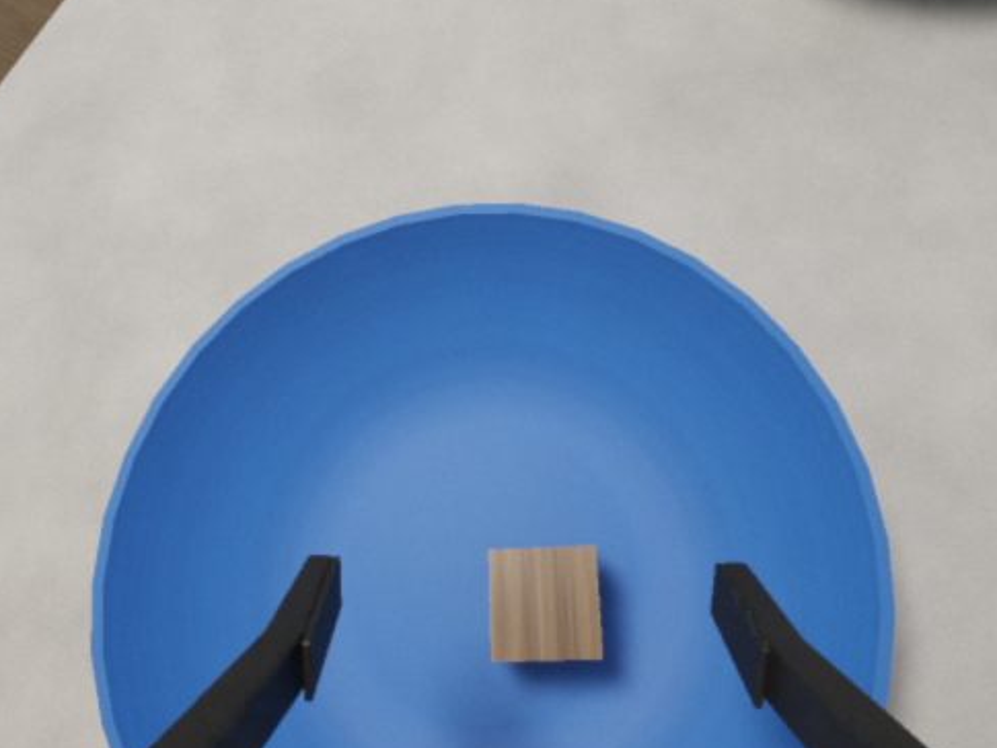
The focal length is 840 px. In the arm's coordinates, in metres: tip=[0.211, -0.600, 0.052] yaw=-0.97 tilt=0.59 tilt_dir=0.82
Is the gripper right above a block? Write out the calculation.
Block: pixel (543, 605)
Going straight down, the gripper lands at: (544, 596)
Error right in the image ~ 0.000 m
Error up in the image ~ -0.002 m
Image right, in the arm's axes = (cos(yaw), sin(yaw)) = (cos(-0.97), sin(-0.97)) = (0.565, -0.825)
Image up, in the arm's axes = (-sin(yaw), cos(yaw)) = (0.825, 0.565)
Move = error right * image right + error up * image up = 0.000 * (0.565, -0.825) + (-0.002) * (0.825, 0.565) = (-0.002, -0.001) m
Target = tip + move = (0.211, -0.600) + (-0.002, -0.001) = (0.209, -0.601) m
Distance to move = sqrt((-0.002)**2 + (-0.001)**2) = 0.002 m
Lined up (within 0.02 m)? 0.002 < 0.02, so yes
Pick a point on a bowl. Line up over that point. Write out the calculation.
Bowl: pixel (459, 451)
Going straight down, the gripper lands at: (544, 596)
Error right in the image ~ -0.026 m
Error up in the image ~ 0.041 m
Image right, in the arm's axes = (cos(yaw), sin(yaw)) = (cos(-0.97), sin(-0.97)) = (0.565, -0.825)
Image up, in the arm's axes = (-sin(yaw), cos(yaw)) = (0.825, 0.565)
Move = error right * image right + error up * image up = -0.026 * (0.565, -0.825) + 0.041 * (0.825, 0.565) = (0.019, 0.045) m
Target = tip + move = (0.211, -0.600) + (0.019, 0.045) = (0.230, -0.555) m
Distance to move = sqrt(0.019**2 + 0.045**2) = 0.049 m
Lined up to begin with (within 0.02 m)? 0.049 >= 0.02, so no
